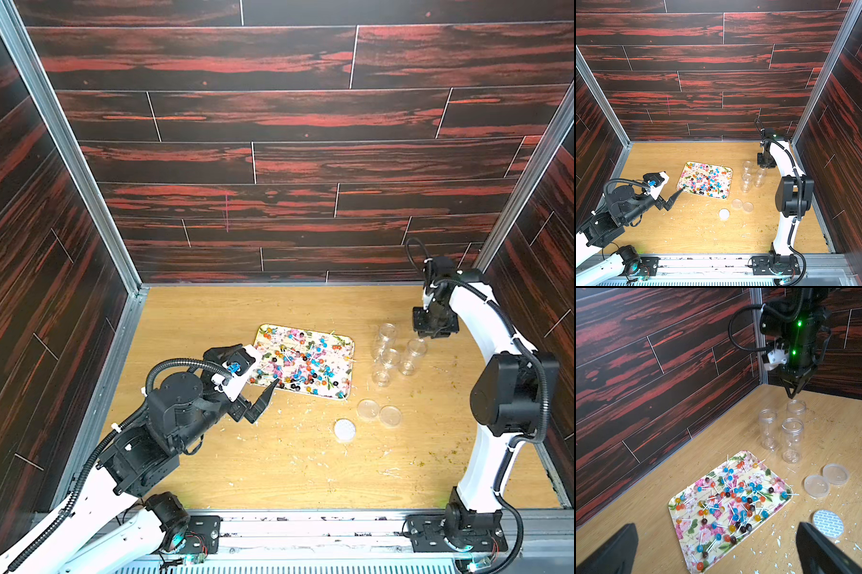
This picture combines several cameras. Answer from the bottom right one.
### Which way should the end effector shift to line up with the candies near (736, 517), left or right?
Right!

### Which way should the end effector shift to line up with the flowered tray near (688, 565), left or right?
Left!

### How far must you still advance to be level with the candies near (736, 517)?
Around 221 millimetres forward.

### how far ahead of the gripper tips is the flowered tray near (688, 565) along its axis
Roughly 146 millimetres.

